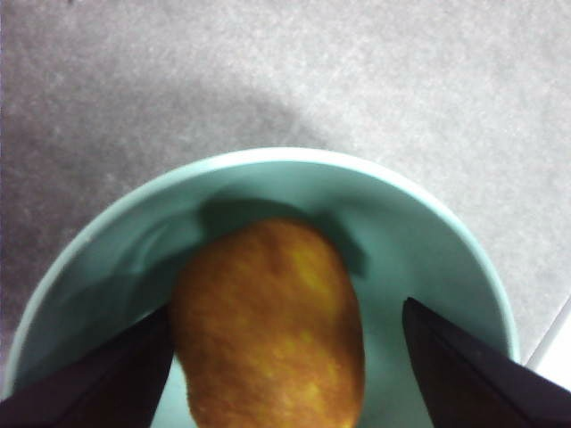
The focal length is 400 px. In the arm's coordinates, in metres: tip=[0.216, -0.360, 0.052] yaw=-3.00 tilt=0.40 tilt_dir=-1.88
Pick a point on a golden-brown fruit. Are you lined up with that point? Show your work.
Golden-brown fruit: pixel (266, 321)
Going straight down, the gripper lands at: (295, 311)
Error right in the image ~ -0.012 m
Error up in the image ~ 0.004 m
Image right, in the arm's axes = (cos(yaw), sin(yaw)) = (cos(-3.00), sin(-3.00)) = (-0.990, -0.141)
Image up, in the arm's axes = (-sin(yaw), cos(yaw)) = (0.141, -0.990)
Move = error right * image right + error up * image up = -0.012 * (-0.990, -0.141) + 0.004 * (0.141, -0.990) = (0.012, -0.002) m
New position = tip + move = (0.216, -0.360) + (0.012, -0.002) = (0.228, -0.362) m
Length of the move = sqrt(0.012**2 + (-0.002)**2) = 0.012 m
Lined up (within 0.02 m)? 0.012 < 0.02, so yes
